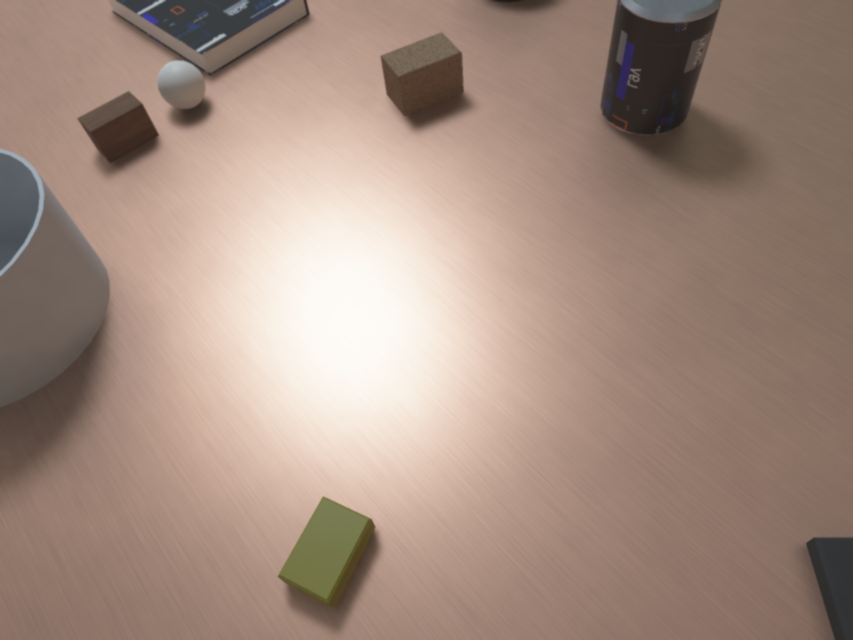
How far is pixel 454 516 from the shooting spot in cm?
38.4

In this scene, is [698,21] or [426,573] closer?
[426,573]

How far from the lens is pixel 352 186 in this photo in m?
0.55

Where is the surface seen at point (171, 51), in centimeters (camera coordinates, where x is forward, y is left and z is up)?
(68.5, 26.8, 28.3)

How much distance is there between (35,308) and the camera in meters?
0.42

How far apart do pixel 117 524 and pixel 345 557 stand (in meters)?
0.15

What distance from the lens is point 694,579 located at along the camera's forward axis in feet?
1.16

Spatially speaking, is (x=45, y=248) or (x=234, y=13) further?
(x=234, y=13)

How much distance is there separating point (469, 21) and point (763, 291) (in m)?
0.41

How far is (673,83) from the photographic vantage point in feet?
1.66

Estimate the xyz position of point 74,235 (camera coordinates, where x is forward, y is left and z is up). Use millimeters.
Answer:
(465, 252, 61)

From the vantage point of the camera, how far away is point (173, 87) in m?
0.59

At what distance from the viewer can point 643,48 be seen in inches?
19.14

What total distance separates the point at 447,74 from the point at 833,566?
1.527 feet

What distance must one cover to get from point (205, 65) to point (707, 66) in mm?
482

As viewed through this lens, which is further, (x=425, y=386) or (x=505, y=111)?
(x=505, y=111)

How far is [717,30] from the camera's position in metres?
0.62
